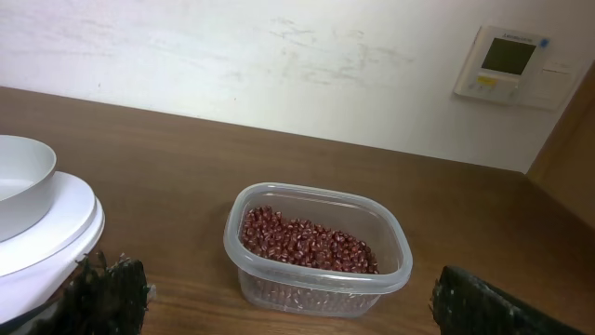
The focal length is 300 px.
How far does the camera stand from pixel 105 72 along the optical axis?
57.2 centimetres

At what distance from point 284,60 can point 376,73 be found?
172 mm

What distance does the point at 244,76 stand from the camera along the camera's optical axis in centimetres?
57.5

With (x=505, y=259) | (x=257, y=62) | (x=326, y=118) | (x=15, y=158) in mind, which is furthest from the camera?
(x=326, y=118)

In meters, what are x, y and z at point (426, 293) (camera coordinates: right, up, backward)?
(0.140, -0.135, -0.321)

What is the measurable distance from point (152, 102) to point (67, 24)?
7.39 inches

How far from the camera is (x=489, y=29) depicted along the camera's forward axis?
1.678ft

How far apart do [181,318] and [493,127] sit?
648 mm

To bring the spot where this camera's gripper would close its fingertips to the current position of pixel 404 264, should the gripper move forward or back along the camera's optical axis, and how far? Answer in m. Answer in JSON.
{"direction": "forward", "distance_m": 0.156}

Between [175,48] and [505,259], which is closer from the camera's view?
[505,259]

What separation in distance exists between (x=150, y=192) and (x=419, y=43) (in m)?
0.50

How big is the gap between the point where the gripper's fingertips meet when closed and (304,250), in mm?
179

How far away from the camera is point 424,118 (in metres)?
0.61

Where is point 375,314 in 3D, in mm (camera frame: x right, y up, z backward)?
(77, -141, -288)

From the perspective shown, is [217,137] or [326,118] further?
[326,118]

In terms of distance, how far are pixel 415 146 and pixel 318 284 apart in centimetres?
49.2

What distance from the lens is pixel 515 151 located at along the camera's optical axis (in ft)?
2.09

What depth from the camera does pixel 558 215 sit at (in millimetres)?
525

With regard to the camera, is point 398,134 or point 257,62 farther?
point 398,134

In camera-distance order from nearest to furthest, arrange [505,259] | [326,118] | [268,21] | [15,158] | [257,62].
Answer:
[15,158] < [505,259] < [268,21] < [257,62] < [326,118]

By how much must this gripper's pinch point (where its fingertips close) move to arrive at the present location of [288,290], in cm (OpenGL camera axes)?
(-0.5, -6.7, -15.3)

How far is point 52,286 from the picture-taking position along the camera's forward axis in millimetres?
240

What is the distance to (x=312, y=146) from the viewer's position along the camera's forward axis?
59.1cm

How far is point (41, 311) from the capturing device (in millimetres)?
62

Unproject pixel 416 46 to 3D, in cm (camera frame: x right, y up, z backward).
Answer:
(21.8, 21.5, -53.9)

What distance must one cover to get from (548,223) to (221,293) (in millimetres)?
533

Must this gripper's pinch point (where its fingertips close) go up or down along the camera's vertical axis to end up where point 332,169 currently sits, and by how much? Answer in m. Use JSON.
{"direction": "up", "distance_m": 0.030}
